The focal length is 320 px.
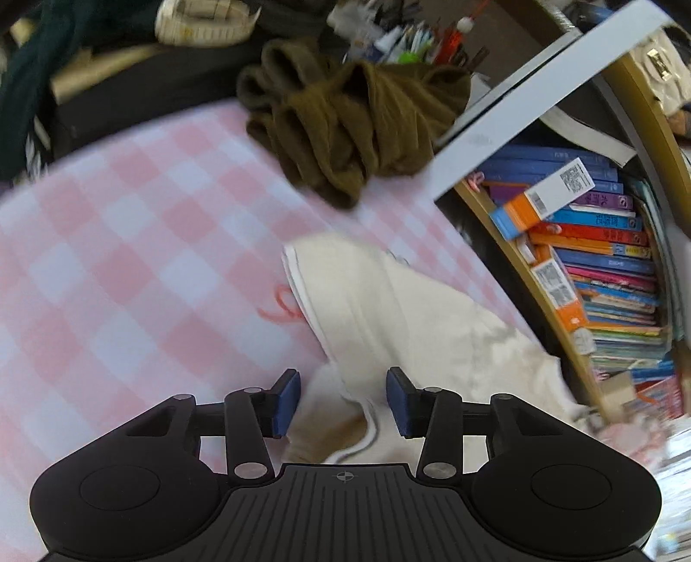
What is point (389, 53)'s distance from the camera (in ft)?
1.305

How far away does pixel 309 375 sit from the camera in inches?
6.84

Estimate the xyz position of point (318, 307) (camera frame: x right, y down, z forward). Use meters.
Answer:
(-0.016, 0.004, 0.185)

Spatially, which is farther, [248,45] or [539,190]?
[539,190]

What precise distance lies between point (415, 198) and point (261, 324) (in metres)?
0.253

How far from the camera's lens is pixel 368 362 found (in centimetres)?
18.0

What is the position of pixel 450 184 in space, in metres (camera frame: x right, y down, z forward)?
(0.123, -0.137, 0.357)

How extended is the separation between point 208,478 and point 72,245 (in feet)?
0.456

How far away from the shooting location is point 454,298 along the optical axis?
0.954ft

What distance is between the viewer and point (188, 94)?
7.33 inches

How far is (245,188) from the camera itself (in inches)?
8.00

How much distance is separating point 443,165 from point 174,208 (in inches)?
11.69

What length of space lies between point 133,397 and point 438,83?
1.248 ft

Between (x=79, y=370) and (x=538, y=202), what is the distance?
1.435 ft

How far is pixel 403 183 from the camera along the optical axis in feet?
1.139

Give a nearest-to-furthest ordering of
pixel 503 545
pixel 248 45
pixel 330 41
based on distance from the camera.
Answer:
pixel 503 545
pixel 248 45
pixel 330 41

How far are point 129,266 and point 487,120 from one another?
1.151 ft

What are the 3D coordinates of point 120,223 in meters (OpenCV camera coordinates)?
(-0.120, -0.040, 0.138)

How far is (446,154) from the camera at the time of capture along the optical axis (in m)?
0.332

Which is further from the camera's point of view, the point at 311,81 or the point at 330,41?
the point at 330,41

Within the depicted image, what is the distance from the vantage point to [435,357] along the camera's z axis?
0.247m

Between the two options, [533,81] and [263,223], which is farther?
[533,81]

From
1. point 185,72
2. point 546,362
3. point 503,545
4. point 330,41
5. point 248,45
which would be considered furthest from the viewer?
point 546,362
